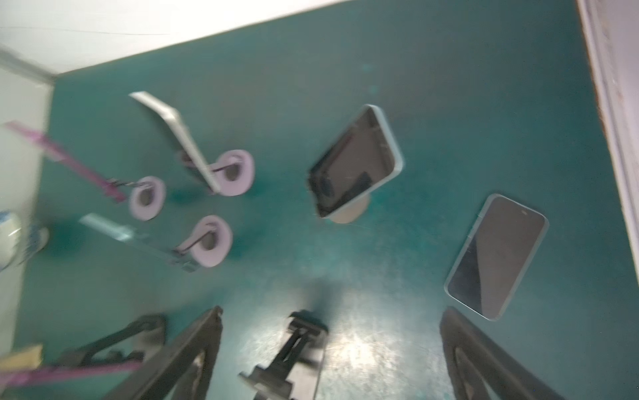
Check whether the tilted phone lies right of the TCP. Write 1 for yes and 0 for no.
1
How far does the hand need to go straight ahead to be even with the tilted phone?
about 7.2 inches
